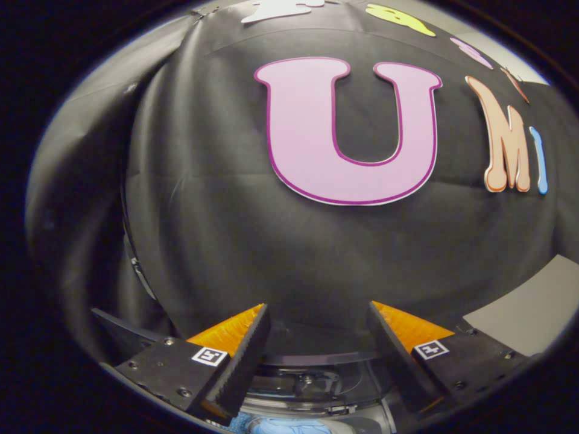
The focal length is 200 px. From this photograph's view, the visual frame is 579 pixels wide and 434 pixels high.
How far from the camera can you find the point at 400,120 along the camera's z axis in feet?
0.760

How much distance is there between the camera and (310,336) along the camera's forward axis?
367 mm

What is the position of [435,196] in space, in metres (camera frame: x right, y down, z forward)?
(0.238, -0.042, 0.262)

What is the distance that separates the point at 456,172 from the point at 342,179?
0.210m

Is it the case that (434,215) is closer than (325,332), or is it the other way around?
(434,215)

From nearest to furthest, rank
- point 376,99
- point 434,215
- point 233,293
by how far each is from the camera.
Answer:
point 376,99 → point 434,215 → point 233,293

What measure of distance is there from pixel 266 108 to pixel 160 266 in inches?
13.35

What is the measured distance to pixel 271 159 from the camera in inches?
11.25

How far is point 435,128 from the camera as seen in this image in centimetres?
22.0

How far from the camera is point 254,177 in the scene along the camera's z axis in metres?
0.297

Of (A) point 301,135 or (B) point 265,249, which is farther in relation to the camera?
(B) point 265,249

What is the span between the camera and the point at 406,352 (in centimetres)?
5.7

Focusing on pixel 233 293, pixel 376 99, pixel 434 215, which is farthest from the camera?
pixel 233 293

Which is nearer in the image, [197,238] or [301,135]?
[301,135]

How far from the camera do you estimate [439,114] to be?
213mm

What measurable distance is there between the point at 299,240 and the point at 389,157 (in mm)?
206

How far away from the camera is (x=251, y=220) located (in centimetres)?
31.3

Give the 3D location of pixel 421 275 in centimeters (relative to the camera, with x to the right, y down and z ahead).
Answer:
(25.0, 12.9, 30.3)

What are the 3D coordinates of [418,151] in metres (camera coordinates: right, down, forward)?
(0.193, -0.120, 0.242)

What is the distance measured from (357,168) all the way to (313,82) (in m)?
0.175

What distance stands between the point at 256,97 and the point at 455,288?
591 mm

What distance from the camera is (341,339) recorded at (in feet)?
1.172

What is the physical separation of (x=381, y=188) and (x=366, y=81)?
0.207 meters
